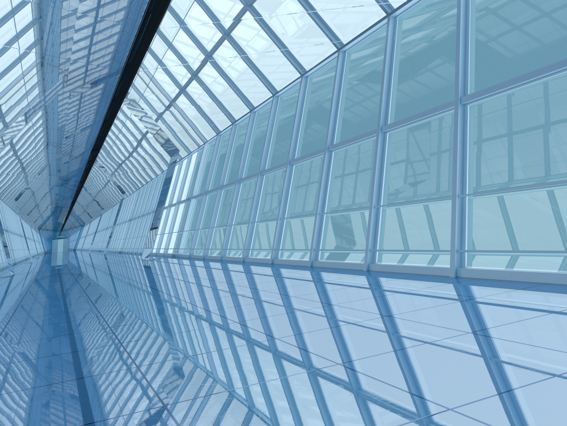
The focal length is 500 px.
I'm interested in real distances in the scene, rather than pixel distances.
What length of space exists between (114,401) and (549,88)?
57285 mm

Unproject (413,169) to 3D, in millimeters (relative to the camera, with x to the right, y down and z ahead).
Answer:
(11108, -3604, 43556)

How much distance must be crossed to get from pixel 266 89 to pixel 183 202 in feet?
32.4

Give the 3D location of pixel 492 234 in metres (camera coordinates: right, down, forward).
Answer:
(18.82, 1.82, 47.47)

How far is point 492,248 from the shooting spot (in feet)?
155

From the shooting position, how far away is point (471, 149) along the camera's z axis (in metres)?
47.5

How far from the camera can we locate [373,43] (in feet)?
147

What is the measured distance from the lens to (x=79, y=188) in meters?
27.9

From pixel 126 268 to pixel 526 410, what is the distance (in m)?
15.1

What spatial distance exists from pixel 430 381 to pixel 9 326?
17.5 feet

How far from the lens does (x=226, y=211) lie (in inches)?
1306

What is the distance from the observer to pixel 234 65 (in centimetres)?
979

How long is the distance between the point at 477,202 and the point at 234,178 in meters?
24.7

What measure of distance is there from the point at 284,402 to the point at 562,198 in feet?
180

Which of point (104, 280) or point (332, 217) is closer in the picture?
point (104, 280)

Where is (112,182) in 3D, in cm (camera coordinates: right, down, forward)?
(-935, -165, 2808)

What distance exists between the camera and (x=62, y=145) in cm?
1551

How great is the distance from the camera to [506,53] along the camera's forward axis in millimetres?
49923

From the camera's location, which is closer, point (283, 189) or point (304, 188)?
point (283, 189)

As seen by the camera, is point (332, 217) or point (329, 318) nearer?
point (329, 318)

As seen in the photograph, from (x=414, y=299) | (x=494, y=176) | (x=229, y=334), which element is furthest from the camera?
(x=494, y=176)

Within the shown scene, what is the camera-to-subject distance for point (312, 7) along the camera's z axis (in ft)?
24.3

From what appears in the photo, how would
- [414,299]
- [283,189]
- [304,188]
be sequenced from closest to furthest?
[414,299]
[283,189]
[304,188]
